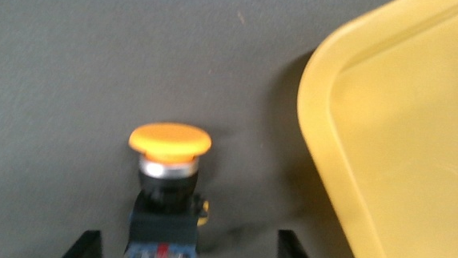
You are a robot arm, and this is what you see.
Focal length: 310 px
1. How far is the yellow tray near (379, 93) to the yellow button near (165, 143)?
Roughly 12.1 centimetres
2. How much does the yellow button near (165, 143) measure along its longest side?
Roughly 4.0 centimetres
